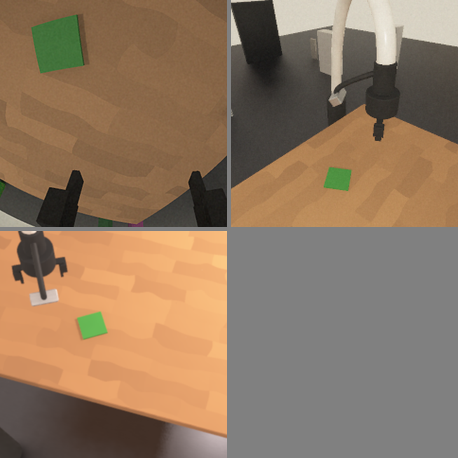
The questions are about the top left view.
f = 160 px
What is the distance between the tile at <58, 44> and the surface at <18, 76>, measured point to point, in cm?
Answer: 9.0 cm
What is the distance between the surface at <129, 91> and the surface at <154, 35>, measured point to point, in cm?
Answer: 8.2 cm
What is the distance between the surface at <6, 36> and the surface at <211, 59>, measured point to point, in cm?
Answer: 30.3 cm
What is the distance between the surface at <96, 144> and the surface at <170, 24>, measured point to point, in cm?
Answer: 21.7 cm
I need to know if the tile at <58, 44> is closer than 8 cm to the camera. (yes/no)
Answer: no
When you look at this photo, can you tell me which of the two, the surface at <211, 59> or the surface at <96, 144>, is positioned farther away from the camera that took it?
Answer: the surface at <96, 144>
